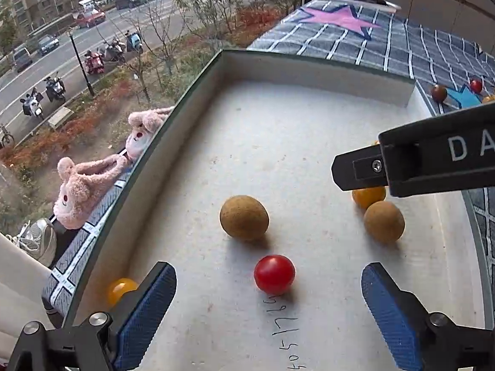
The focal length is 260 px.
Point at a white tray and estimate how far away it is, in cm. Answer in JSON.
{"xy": [261, 127], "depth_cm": 21.2}
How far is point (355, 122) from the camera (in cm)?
22.2
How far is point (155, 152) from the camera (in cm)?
16.0
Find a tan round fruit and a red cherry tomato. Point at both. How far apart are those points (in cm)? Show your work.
Tan round fruit: pixel (245, 220), depth ≈ 13.5 cm
Red cherry tomato: pixel (273, 273), depth ≈ 12.0 cm
Difference across the image ≈ 2.8 cm
Depth difference = 13.5 − 12.0 = 1.5 cm
Total distance = √(difference across the image² + depth difference²) = √(2.8² + 1.5²) = 3.2 cm
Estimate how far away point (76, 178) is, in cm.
52.9
